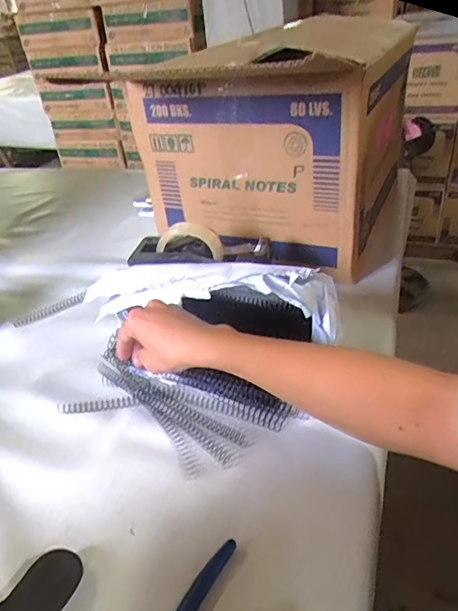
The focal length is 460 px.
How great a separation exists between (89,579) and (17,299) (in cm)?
50.4

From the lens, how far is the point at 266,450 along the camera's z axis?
46.1 cm

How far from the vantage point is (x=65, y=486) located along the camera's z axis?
0.454 metres

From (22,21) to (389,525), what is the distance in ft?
7.210

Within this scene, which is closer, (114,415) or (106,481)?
(106,481)

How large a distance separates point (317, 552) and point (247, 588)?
2.58 inches

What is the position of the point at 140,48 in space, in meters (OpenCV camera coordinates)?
(-0.327, -0.948, 1.711)

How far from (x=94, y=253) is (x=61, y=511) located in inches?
27.35

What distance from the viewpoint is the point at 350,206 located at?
0.612 metres

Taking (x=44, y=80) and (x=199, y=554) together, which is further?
(x=44, y=80)

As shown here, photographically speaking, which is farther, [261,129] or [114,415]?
[261,129]

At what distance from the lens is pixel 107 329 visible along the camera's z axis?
1.997 feet

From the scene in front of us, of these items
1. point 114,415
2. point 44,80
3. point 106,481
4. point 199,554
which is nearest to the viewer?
point 199,554

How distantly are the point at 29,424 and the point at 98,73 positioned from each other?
1.717 meters

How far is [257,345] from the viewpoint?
15.69 inches

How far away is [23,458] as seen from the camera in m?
0.486

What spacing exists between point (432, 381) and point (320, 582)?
18.0cm

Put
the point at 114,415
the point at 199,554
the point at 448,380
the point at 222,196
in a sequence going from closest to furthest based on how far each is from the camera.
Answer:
the point at 448,380 < the point at 199,554 < the point at 114,415 < the point at 222,196

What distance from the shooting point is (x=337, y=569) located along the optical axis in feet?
1.217

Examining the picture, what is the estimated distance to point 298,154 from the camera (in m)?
0.598

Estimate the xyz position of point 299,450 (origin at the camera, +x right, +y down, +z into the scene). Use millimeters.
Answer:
(69, 142, 457)

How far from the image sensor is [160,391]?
53.6 cm

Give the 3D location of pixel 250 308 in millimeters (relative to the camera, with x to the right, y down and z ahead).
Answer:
(28, 4, 589)
